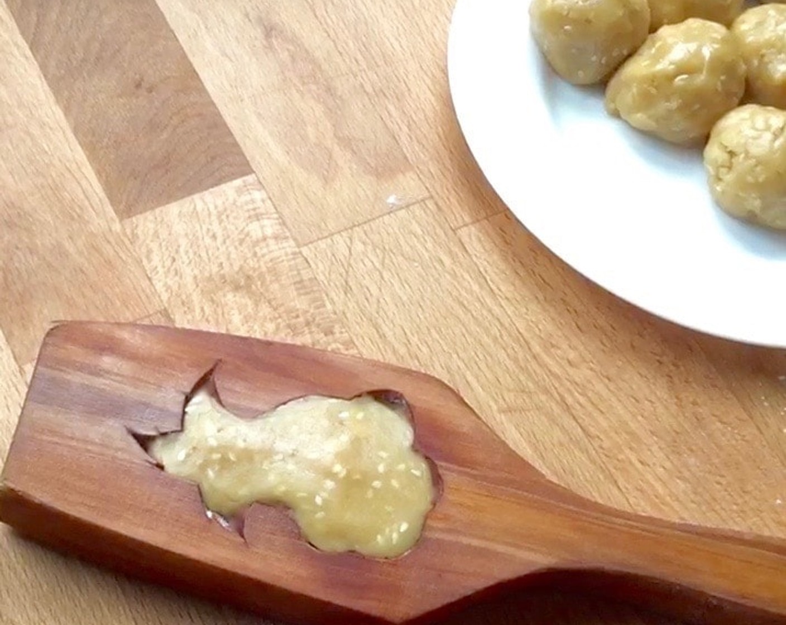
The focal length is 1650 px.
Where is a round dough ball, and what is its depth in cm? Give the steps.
Position in the image: (680, 81)
Opposite edges: (610, 114), (738, 49)
Apparent size = √((738 - 610)² + (114 - 49)²) = 144 px
True size ≈ 3.8 cm
Depth = focal length × true size / apparent size = 1650 × 3.8 / 144 = 43.5 cm
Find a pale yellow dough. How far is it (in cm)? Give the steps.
Position in the image: (309, 467)
Opposite edges: (158, 437), (431, 496)
Apparent size = √((431 - 158)² + (496 - 437)²) = 279 px
True size ≈ 6.5 cm
Depth = focal length × true size / apparent size = 1650 × 6.5 / 279 = 38.4 cm
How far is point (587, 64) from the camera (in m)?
0.448
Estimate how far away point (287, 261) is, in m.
0.433
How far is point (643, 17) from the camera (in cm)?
44.5
